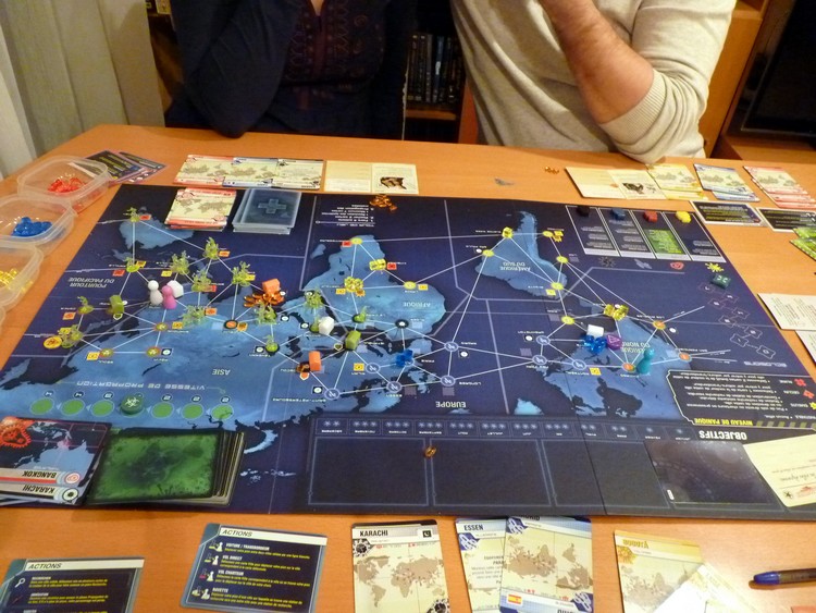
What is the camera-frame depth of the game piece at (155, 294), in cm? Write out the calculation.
Opposite edges: (153, 279), (157, 306)
Actual span across the view: about 2.7 cm
Span in pixels = sqrt((157 - 153)^2 + (306 - 279)^2) = 27 px
Focal length: about 640 px
Depth = focal length * actual span / span in pixels = 640 * 2.7 / 27 = 64.0 cm
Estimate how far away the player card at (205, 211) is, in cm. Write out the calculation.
Opposite edges: (170, 207), (231, 210)
Actual span across the view: about 7.6 cm
Span in pixels = sqrt((231 - 170)^2 + (210 - 207)^2) = 61 px
Depth = focal length * actual span / span in pixels = 640 * 7.6 / 61 = 79.7 cm
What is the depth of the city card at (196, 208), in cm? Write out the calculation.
Opposite edges: (170, 207), (231, 210)
Actual span across the view: about 7.6 cm
Span in pixels = sqrt((231 - 170)^2 + (210 - 207)^2) = 61 px
Depth = focal length * actual span / span in pixels = 640 * 7.6 / 61 = 79.7 cm
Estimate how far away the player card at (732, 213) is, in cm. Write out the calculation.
Opposite edges: (696, 211), (759, 215)
Actual span across the view: about 8.7 cm
Span in pixels = sqrt((759 - 696)^2 + (215 - 211)^2) = 63 px
Depth = focal length * actual span / span in pixels = 640 * 8.7 / 63 = 88.4 cm
